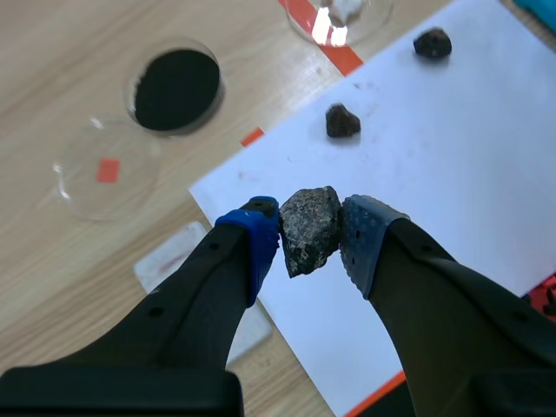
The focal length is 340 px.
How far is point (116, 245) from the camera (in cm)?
27.7
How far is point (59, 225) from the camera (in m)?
0.29
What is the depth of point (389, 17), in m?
0.29
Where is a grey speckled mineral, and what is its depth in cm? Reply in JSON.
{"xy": [309, 224], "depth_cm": 13.6}
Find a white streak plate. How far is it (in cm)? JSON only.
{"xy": [170, 255], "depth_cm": 25.8}
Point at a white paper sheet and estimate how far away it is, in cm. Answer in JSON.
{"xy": [434, 164], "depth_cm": 25.7}
